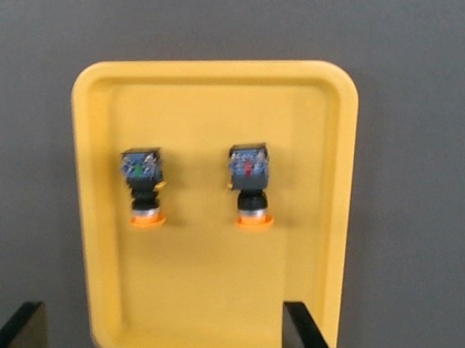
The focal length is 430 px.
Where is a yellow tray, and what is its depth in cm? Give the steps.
Location: (186, 294)
Edges: (82, 224), (346, 224)
Span in the image = 346 − 82 = 264 px
Real span ≈ 26.7 cm
Depth = focal length × real span ÷ span in the image = 430 × 26.7 ÷ 264 = 43.5 cm
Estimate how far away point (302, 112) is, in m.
0.402
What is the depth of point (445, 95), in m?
0.371
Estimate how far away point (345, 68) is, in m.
0.385
